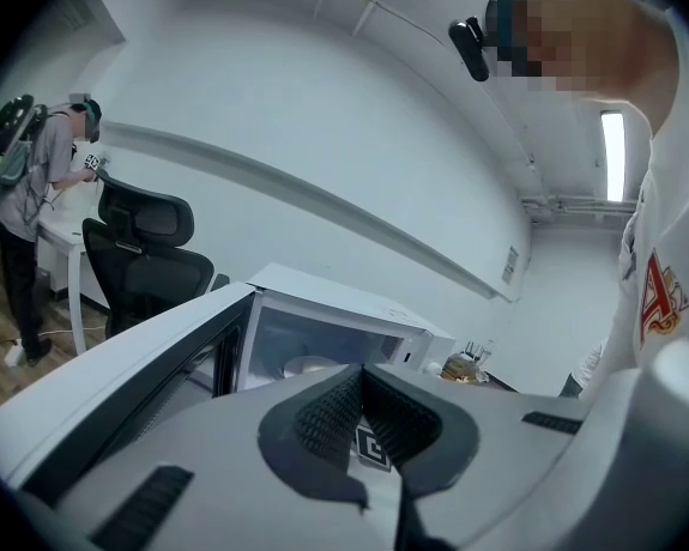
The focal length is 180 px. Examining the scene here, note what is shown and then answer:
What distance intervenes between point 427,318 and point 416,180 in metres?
1.45

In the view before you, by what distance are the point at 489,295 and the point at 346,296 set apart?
283.5cm

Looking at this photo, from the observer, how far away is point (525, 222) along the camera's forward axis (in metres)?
2.13

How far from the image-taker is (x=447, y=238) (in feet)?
5.19

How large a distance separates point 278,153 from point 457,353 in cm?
308.3

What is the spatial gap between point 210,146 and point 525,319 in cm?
434.8

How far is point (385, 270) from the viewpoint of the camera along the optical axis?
1.60 meters

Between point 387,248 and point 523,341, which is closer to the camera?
point 387,248

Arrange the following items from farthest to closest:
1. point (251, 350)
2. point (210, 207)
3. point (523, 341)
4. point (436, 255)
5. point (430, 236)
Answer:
point (523, 341) → point (436, 255) → point (430, 236) → point (210, 207) → point (251, 350)

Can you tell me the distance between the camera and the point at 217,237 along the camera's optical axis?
1.12 m

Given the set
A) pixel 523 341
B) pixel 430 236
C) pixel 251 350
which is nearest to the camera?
pixel 251 350

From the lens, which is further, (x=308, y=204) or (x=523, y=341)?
(x=523, y=341)

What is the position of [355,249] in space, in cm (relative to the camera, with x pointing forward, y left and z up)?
(147.3, -8.7, 21.3)

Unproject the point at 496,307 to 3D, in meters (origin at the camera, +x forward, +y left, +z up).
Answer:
(2.287, -2.404, -0.509)

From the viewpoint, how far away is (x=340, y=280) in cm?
148.8

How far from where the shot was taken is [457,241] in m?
1.63

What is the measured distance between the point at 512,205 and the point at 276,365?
3241 mm

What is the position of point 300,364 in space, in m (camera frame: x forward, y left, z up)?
(0.372, 0.100, -0.197)

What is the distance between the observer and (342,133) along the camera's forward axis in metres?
1.11

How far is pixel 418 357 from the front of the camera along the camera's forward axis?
346 mm

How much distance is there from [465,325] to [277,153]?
2843mm

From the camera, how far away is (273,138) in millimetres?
988

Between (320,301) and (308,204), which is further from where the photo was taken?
(308,204)
